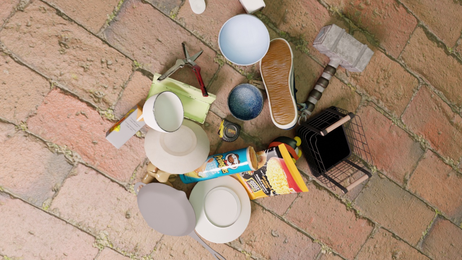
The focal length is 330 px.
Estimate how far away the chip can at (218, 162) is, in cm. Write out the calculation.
Edges: (179, 175), (257, 159)
True size across the line of sight: about 23.4 cm
Size in pixels = sqrt((257 - 179)^2 + (175 - 159)^2) = 80 px
Depth = focal length * true size / size in pixels = 330 * 23.4 / 80 = 96.5 cm
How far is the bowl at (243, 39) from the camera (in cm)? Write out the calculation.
Edges: (217, 40), (270, 40)
True size across the line of sight: about 15.5 cm
Size in pixels = 270 - 217 = 53 px
Depth = focal length * true size / size in pixels = 330 * 15.5 / 53 = 96.5 cm
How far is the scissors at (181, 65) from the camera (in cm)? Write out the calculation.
Edges: (157, 78), (208, 95)
True size across the line of sight: about 15.1 cm
Size in pixels = sqrt((208 - 157)^2 + (95 - 78)^2) = 54 px
Depth = focal length * true size / size in pixels = 330 * 15.1 / 54 = 92.3 cm
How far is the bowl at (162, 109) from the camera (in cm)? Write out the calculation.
Edges: (142, 112), (183, 112)
True size across the line of sight: about 11.5 cm
Size in pixels = 183 - 142 = 41 px
Depth = focal length * true size / size in pixels = 330 * 11.5 / 41 = 92.6 cm
